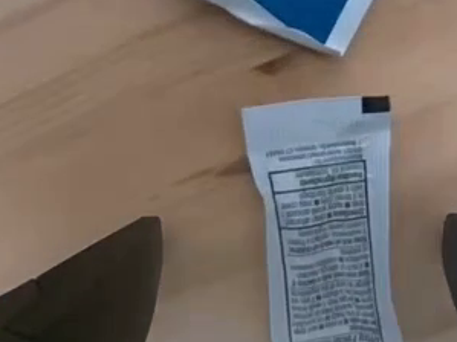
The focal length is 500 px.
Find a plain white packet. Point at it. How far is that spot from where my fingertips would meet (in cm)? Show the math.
Where the fingertips would meet: at (309, 234), depth: about 10.9 cm
Plain white packet: at (318, 141), depth: about 10.7 cm
Ahead = object depth - fingertip depth = 10.7 - 10.9 = -0.2 cm
Right of the fingertips: about 0.2 cm
Down from the fingertips: about -2.1 cm
Distance = sqrt(ahead^2 + right^2 + down^2) = sqrt((-0.2)^2 + 0.2^2 + (-2.1)^2) = 2.1 cm
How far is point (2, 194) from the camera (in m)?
0.110
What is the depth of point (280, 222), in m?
0.109
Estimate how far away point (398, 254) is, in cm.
11.2
